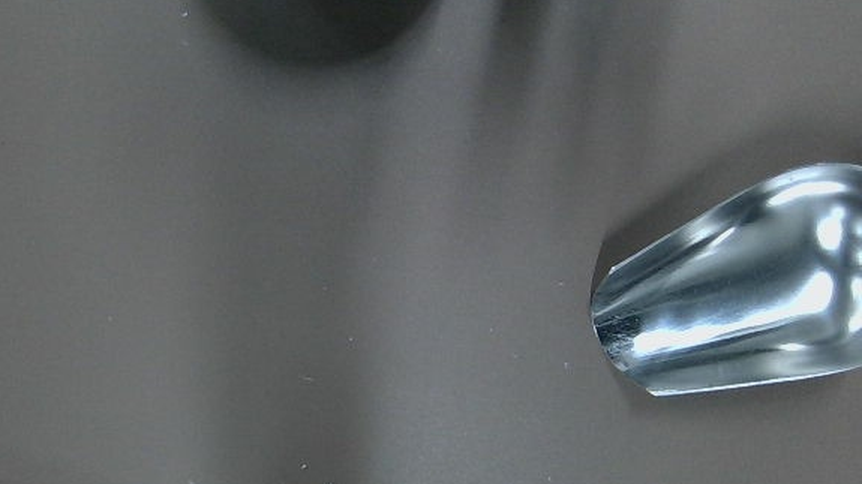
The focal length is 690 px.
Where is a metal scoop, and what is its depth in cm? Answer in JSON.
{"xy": [744, 298], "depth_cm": 33.3}
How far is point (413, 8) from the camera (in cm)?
34.6
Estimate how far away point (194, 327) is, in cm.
37.4
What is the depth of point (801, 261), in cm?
32.7
